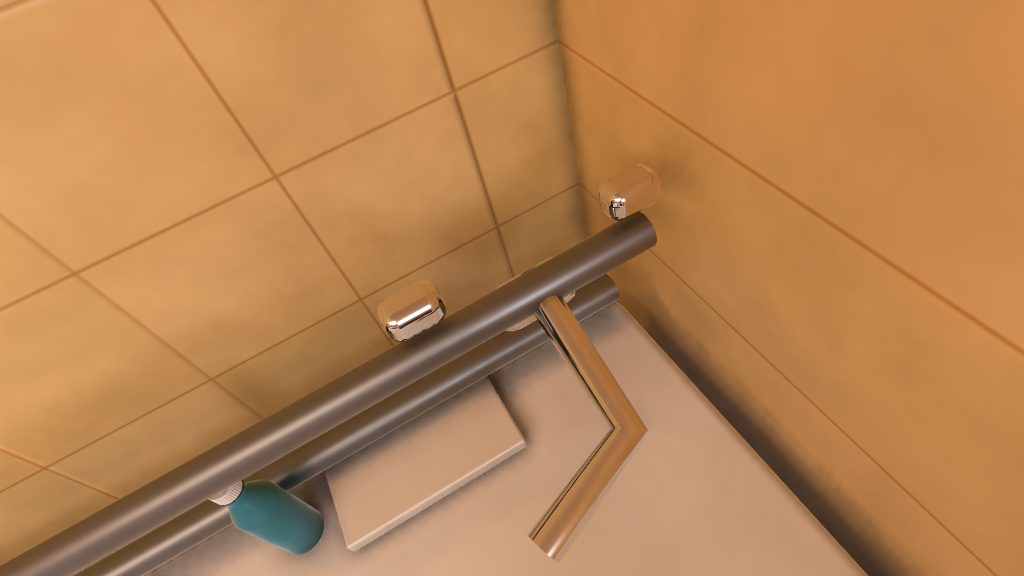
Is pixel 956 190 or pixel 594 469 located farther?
pixel 594 469

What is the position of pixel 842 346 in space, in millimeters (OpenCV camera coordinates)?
(279, 49, 459)

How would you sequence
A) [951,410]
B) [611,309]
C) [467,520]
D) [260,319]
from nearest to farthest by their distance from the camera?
[951,410] < [467,520] < [260,319] < [611,309]

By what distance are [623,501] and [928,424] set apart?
311mm

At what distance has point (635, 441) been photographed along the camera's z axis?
48.4 cm

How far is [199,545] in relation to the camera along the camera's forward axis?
68.9 cm

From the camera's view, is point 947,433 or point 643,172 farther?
point 643,172

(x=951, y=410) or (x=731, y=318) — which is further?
(x=731, y=318)

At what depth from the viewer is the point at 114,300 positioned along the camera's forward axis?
0.591 meters

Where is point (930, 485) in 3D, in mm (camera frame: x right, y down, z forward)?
(344, 162, 447)

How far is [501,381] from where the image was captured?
0.745m

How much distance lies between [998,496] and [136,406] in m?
0.881

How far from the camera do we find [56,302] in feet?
1.846

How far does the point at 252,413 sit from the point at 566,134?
605mm

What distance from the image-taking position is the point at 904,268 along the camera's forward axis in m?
0.363

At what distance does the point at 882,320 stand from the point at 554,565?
15.96 inches

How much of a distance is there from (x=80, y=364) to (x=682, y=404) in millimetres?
707

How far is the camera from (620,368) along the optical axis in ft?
2.365

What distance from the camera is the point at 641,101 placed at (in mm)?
548

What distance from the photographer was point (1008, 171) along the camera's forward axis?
276 mm

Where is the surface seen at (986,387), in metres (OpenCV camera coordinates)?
(0.307, 0.064, 0.352)

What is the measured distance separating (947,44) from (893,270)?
0.154 meters

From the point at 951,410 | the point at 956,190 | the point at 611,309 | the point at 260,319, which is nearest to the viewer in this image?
the point at 956,190
